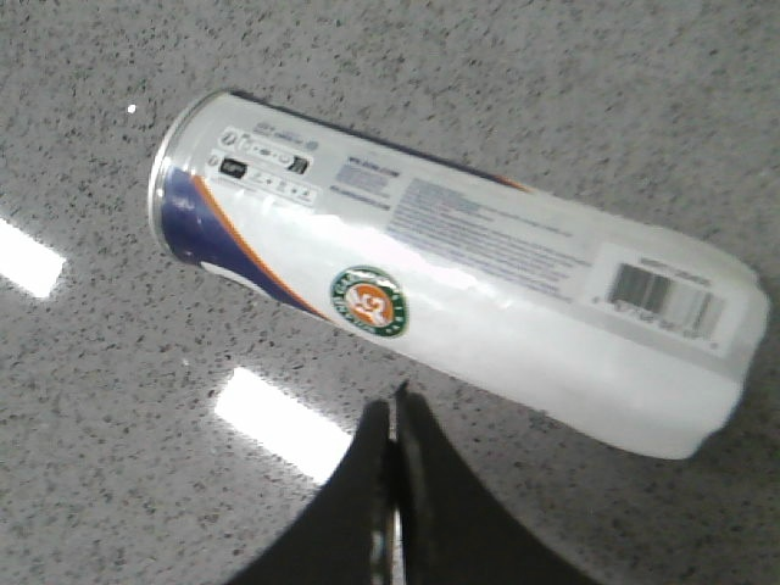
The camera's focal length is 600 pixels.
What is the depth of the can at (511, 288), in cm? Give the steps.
Real size ~ 20.2 cm
Endpoints: (157, 156), (745, 376)
Size in the image = sqrt((745 - 157)**2 + (376 - 156)**2) = 628 px
Distance = focal length * real size / size in the image = 600 * 20.2 / 628 = 19.3 cm
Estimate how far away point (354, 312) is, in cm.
20.3
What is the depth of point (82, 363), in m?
0.289
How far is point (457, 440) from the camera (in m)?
0.250
